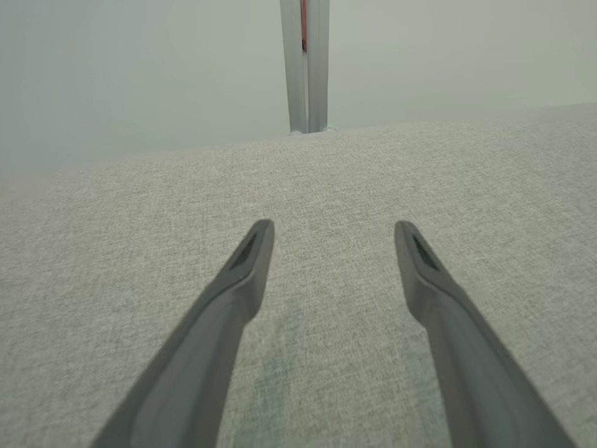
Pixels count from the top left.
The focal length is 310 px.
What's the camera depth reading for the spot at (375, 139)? 10.4 inches
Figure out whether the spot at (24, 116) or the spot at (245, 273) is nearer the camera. the spot at (245, 273)
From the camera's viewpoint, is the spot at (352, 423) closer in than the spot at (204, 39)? yes
